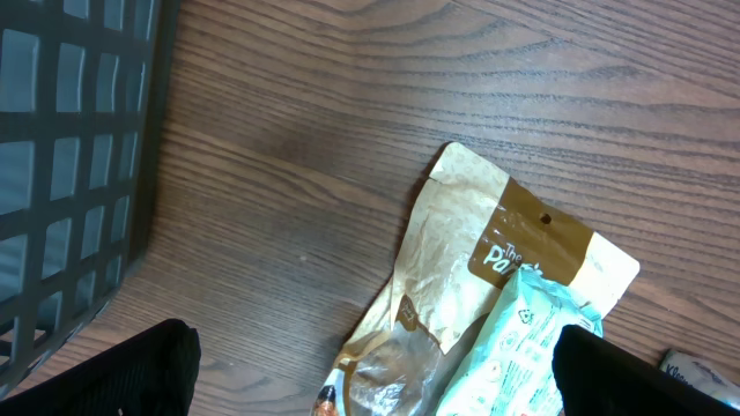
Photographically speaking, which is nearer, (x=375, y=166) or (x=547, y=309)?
(x=547, y=309)

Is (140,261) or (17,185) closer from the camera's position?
(17,185)

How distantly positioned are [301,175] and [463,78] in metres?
0.119

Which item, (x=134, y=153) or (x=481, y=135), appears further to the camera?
(x=481, y=135)

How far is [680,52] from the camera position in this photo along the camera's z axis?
0.221 metres

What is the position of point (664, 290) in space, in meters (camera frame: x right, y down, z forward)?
(0.199, 0.056, 0.252)

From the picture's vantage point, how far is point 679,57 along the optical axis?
0.222m

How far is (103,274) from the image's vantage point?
0.203m

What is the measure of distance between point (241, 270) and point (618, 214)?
0.845 ft

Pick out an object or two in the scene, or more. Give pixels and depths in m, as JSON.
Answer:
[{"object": "brown bag", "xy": [486, 250], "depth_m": 0.219}]

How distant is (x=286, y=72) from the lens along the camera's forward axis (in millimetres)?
234

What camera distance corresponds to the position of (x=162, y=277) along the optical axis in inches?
10.67

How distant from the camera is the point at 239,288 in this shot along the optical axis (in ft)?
0.882

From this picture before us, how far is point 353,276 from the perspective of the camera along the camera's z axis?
0.858 feet

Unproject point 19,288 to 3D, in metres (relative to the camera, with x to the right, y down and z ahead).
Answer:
(-0.135, 0.030, 0.142)

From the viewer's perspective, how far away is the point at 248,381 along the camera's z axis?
0.938 feet

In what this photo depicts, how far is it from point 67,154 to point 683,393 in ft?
0.670

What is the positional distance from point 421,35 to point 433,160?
0.249 ft
